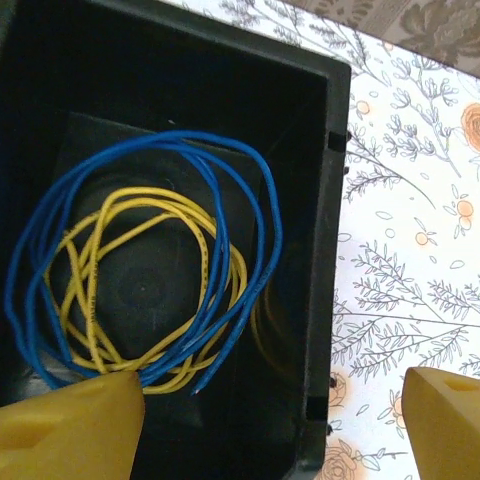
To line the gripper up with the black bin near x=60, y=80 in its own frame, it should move 0.090 metres to the left and 0.063 metres up.
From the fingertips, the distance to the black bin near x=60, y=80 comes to 0.156 metres.
